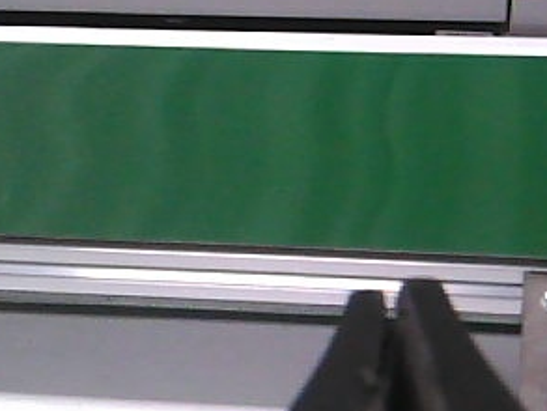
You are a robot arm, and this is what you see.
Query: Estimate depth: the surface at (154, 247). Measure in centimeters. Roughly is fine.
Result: Its depth is about 32cm.
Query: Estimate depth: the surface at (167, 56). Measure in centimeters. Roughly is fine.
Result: Its depth is about 43cm.
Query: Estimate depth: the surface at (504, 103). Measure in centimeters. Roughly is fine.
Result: Its depth is about 37cm.
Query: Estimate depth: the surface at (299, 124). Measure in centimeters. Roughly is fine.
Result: Its depth is about 37cm.
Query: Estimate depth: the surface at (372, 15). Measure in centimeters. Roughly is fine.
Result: Its depth is about 59cm.
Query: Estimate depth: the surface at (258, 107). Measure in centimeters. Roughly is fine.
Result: Its depth is about 39cm.
